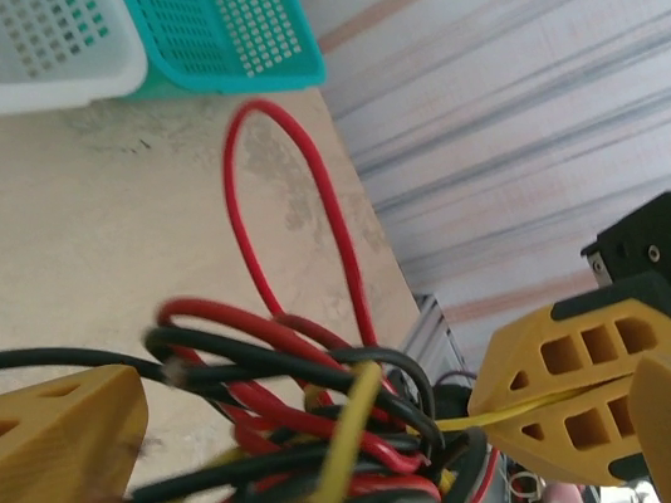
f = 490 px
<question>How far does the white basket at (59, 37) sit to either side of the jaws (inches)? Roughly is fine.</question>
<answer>9 inches left</answer>
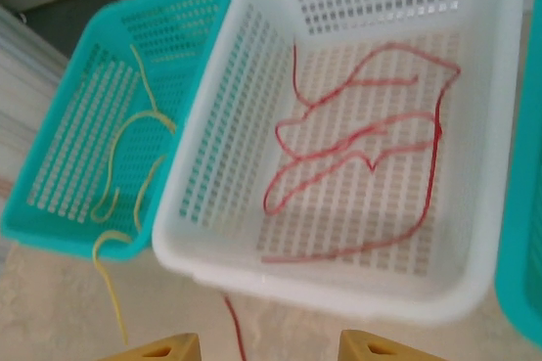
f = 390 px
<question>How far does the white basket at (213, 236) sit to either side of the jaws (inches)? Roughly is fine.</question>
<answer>2 inches left</answer>
